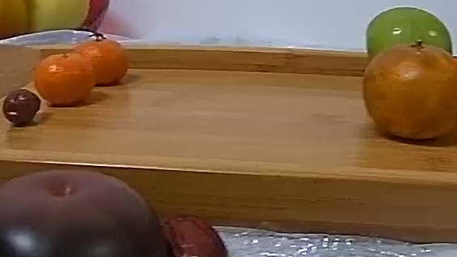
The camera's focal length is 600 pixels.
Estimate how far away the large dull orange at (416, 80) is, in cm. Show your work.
True size ≈ 4.6 cm
Edges: (416, 44), (416, 139)
Apparent size = 139 − 44 = 95 px
Distance = focal length × true size / apparent size = 600 × 4.6 / 95 = 29.1 cm
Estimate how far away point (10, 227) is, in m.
0.152
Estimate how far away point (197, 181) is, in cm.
21.1
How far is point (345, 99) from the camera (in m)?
0.369
